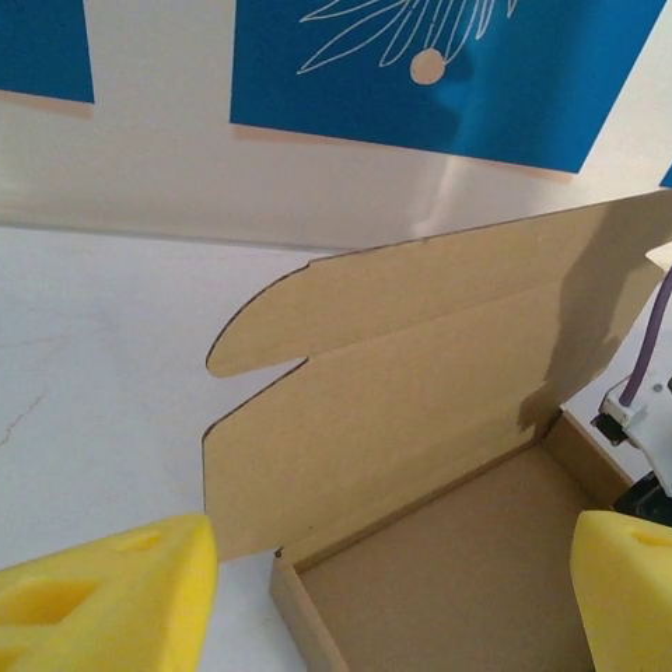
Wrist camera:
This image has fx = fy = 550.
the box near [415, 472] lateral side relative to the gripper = right
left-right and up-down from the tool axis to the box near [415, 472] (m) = 0.017 right, 0.178 down
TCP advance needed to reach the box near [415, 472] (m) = 0.233
